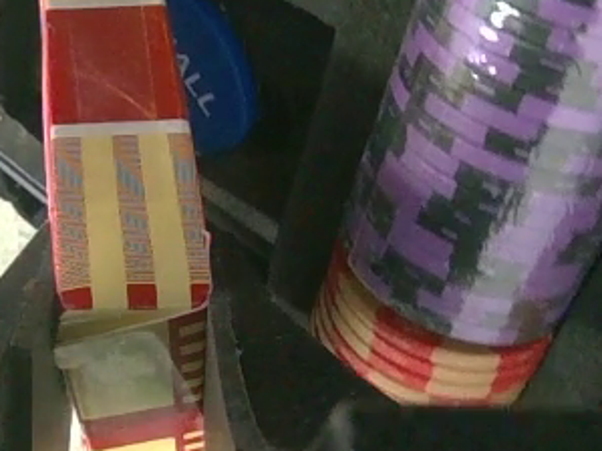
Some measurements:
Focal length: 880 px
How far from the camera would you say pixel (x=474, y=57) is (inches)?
4.6 in
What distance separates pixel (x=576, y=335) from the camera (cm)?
14.7 cm
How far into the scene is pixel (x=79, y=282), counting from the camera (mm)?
112 mm
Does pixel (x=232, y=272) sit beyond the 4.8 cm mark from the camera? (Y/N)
Y
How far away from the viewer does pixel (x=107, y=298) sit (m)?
0.111 m
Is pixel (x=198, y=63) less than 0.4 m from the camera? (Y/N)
Y
